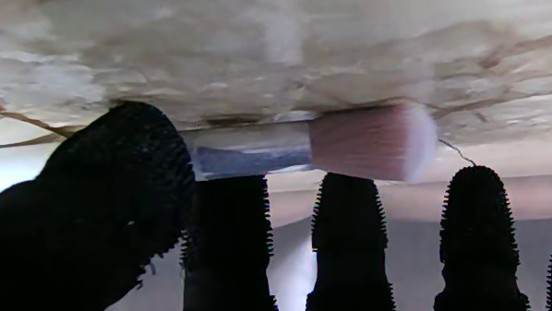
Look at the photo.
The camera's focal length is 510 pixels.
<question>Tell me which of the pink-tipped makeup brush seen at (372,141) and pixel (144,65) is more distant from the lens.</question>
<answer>The pink-tipped makeup brush seen at (372,141).</answer>
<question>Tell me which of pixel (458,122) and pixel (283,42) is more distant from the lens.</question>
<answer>Pixel (458,122).</answer>
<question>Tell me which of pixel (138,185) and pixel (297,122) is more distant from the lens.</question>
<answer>Pixel (297,122).</answer>
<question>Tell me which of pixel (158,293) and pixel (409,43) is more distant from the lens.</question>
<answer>Pixel (158,293).</answer>
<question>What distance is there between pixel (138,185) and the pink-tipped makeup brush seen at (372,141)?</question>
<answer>4.8 cm.</answer>
